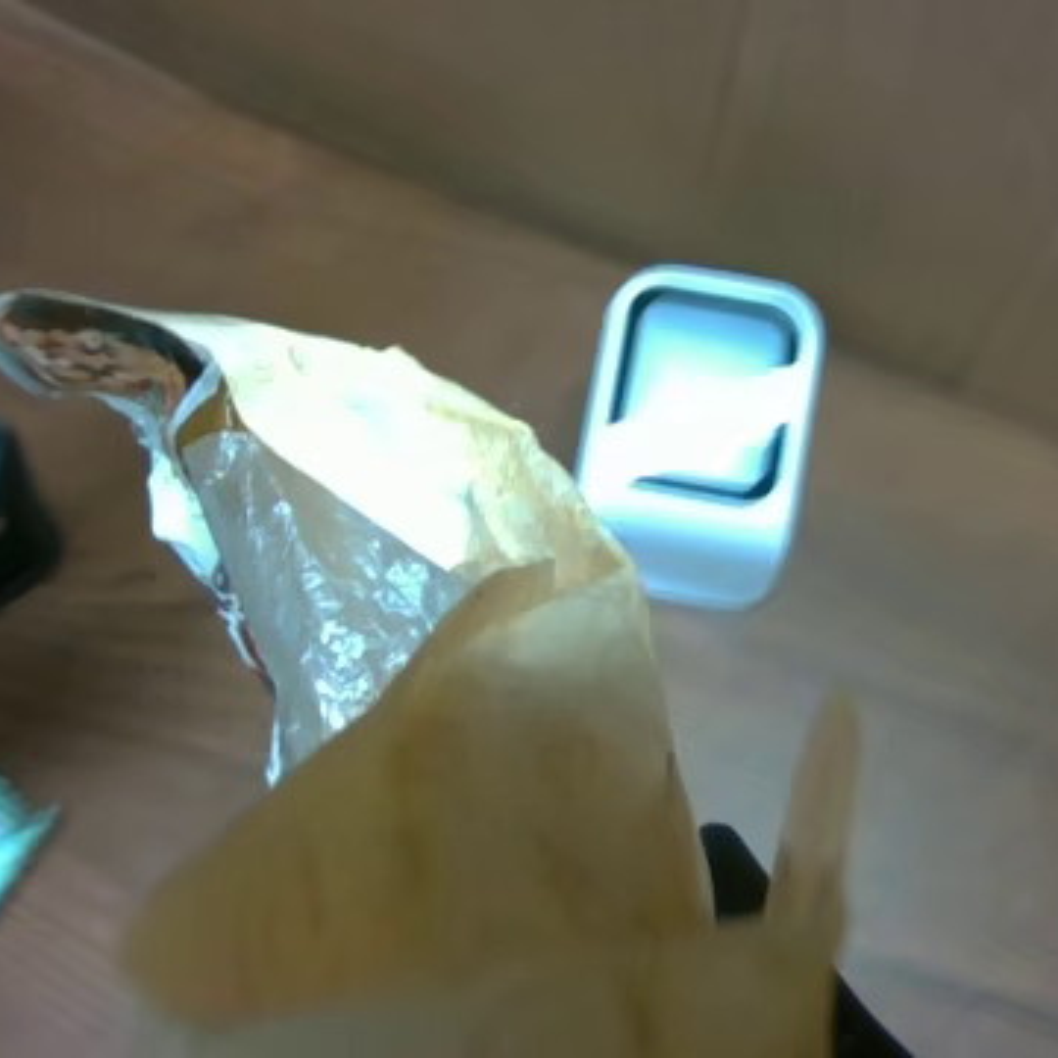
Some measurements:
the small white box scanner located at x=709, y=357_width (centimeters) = 9
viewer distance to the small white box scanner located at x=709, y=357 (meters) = 0.38
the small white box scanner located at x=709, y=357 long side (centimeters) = 14
